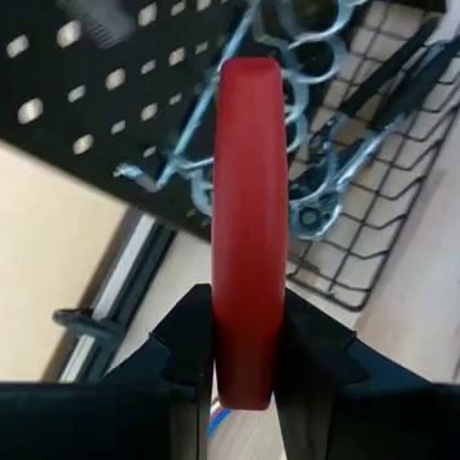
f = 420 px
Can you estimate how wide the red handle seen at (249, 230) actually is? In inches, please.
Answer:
0.6 inches
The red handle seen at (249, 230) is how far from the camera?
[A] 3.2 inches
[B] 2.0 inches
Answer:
A
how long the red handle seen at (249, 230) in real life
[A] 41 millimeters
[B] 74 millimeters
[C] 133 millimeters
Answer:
B
